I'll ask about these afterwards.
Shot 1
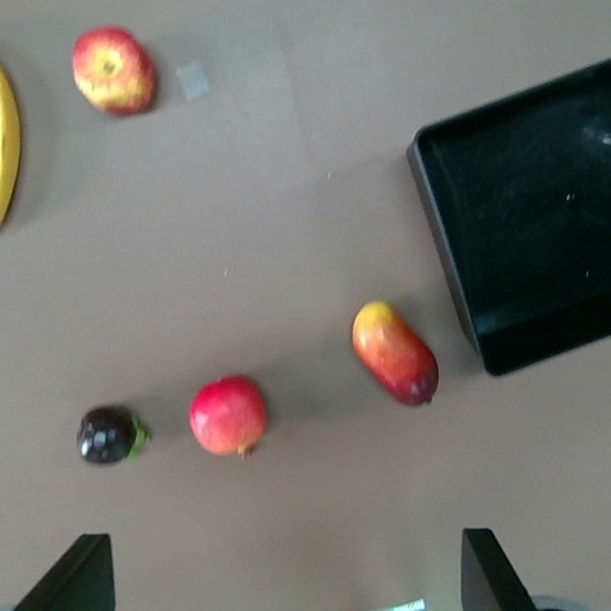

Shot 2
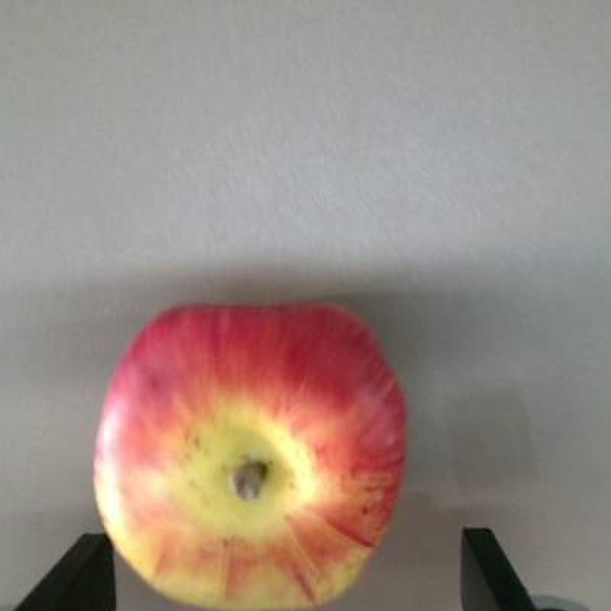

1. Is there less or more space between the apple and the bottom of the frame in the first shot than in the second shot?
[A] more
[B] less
A
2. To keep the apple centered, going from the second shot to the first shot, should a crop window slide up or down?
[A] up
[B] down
A
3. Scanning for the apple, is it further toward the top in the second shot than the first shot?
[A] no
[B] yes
A
